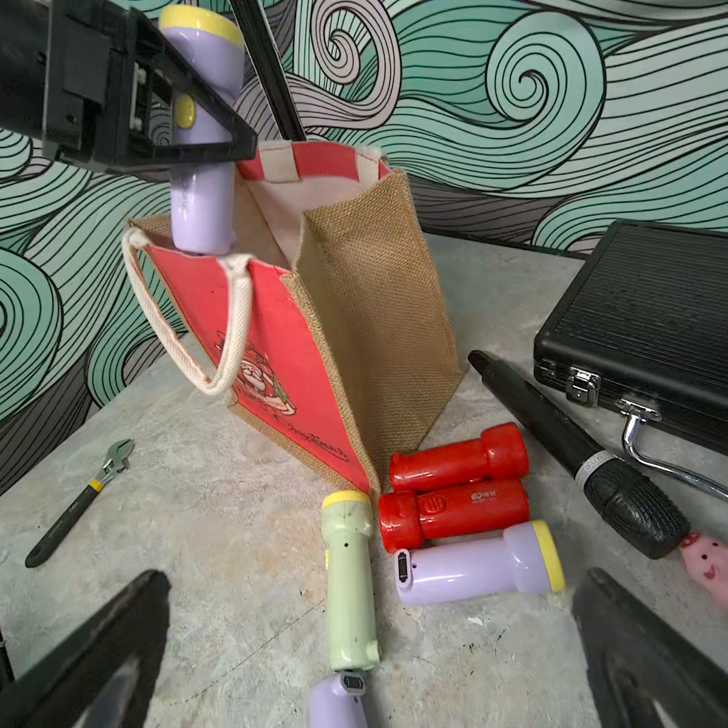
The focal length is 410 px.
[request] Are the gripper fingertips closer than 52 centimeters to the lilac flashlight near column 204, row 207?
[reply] Yes
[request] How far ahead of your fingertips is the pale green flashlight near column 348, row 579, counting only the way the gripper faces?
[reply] Close to 16.0 centimeters.
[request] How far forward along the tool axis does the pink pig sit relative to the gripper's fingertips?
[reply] Around 12.3 centimeters to go.
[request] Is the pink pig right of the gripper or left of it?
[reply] Should be right.
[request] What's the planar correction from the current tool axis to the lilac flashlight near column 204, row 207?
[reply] You'd move 10.4 centimeters left and 5.2 centimeters up.
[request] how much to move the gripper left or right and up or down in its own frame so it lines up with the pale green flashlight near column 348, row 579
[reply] It's 1.3 centimeters left and 20.8 centimeters down.
